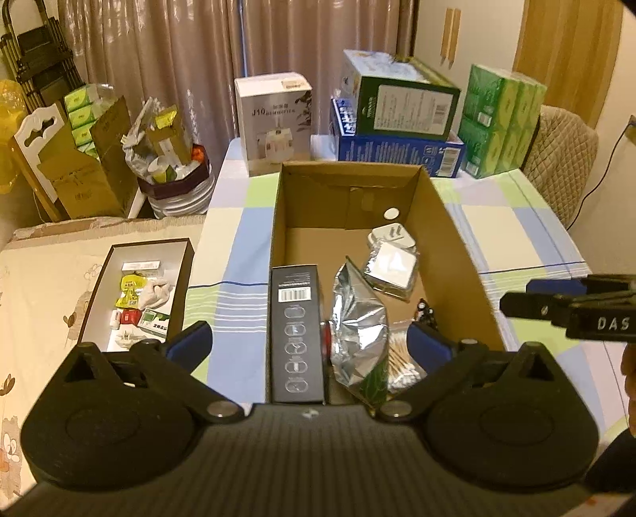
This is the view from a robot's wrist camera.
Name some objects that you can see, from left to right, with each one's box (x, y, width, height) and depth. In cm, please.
- open cardboard box: [39, 97, 99, 122]; 82.7 cm
- green tissue pack: [68, 103, 37, 26]; 87.9 cm
- green tissue pack: [72, 122, 23, 25]; 92.6 cm
- open cardboard box: [78, 238, 116, 114]; 71.9 cm
- green tissue pack: [78, 142, 23, 19]; 75.6 cm
- yellow snack packet: [115, 274, 32, 35]; 70.2 cm
- shallow white box: [235, 72, 77, 104]; 50.0 cm
- dark grey box: [270, 265, 56, 138]; 22.9 cm
- open cardboard box: [271, 162, 233, 188]; 47.0 cm
- blue box: [330, 98, 135, 80]; 57.4 cm
- silver foil bag: [331, 257, 58, 150]; 27.8 cm
- dark green box: [340, 50, 120, 91]; 47.3 cm
- green tissue pack: [459, 116, 47, 62]; 55.6 cm
- green tissue pack: [463, 64, 57, 66]; 48.2 cm

